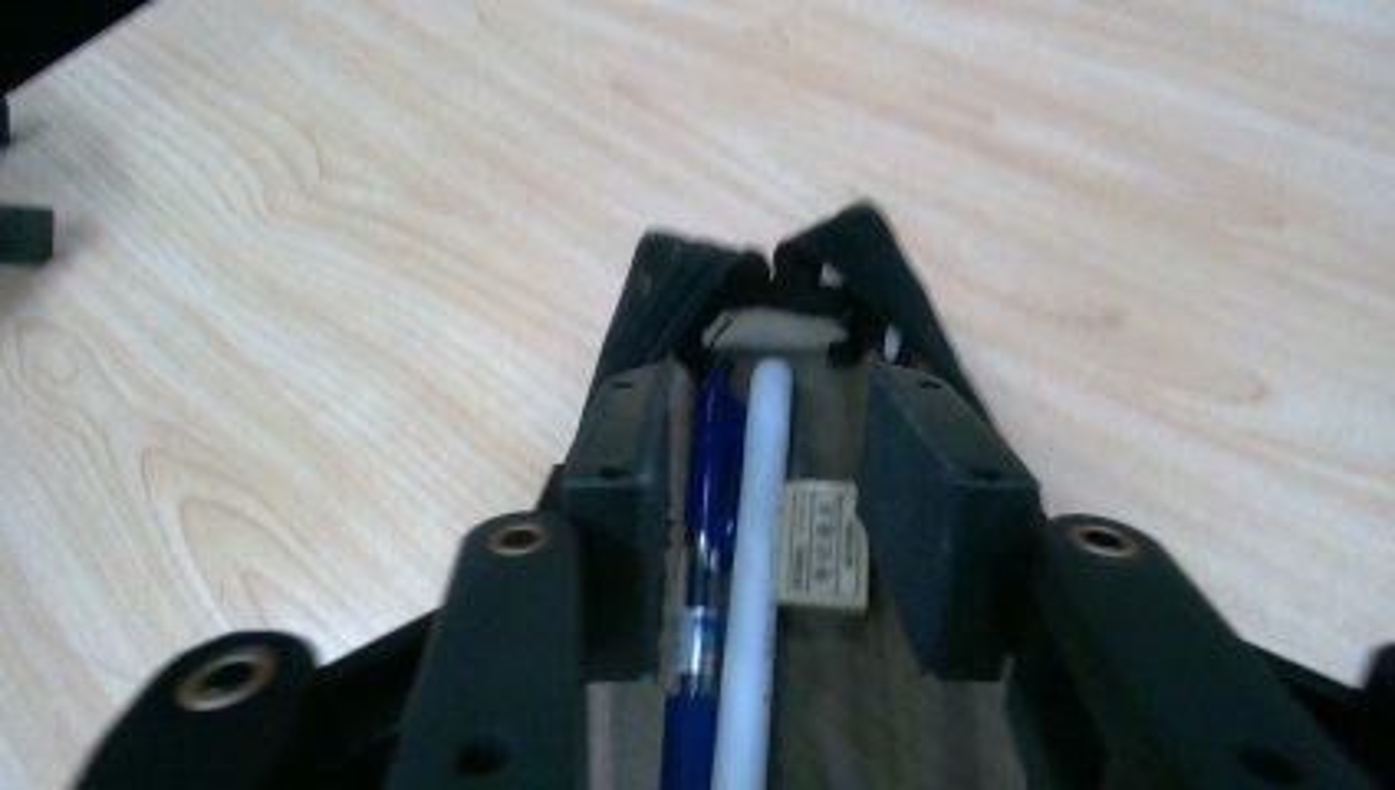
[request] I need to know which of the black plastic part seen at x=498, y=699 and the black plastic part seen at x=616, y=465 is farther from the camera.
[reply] The black plastic part seen at x=616, y=465, by depth.
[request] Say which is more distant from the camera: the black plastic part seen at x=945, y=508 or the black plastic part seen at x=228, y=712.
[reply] The black plastic part seen at x=945, y=508, it's more distant.
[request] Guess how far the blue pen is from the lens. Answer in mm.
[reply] It's about 205mm away.
